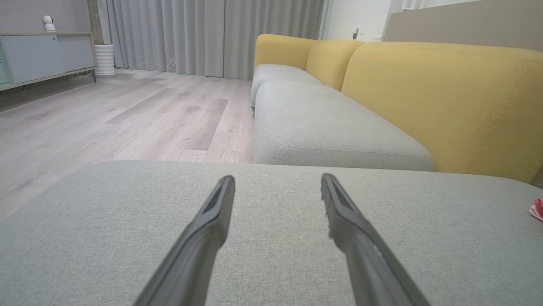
Q1. From the surface at (251, 194), how far is the surface at (463, 184) (mm)?
A1. 448 mm

Q2. How far apart, point to point, are the surface at (453, 155) and the surface at (393, 232) (mm)?
A2. 581 mm

Q3. Based on this photo, what's the distance between the surface at (98, 114) and the surface at (293, 28) (mm)?
A3. 2887 mm

Q4. Farther one, the surface at (288, 277) or the surface at (463, 184)?
A4. the surface at (463, 184)

Q5. Give the depth of the surface at (393, 232) relative to the camera. Use mm.
A5. 284 mm

Q6. what depth is the surface at (251, 194) at
Use mm.
A6. 340 mm

Q7. what depth is the surface at (453, 155) at
Use mm.
A7. 677 mm

